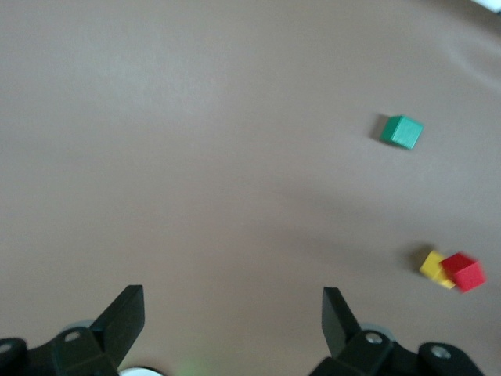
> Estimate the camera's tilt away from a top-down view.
approx. 10 deg
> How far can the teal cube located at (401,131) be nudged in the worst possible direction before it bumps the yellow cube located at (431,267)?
approx. 24.1 cm
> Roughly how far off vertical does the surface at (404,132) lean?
approx. 90 deg
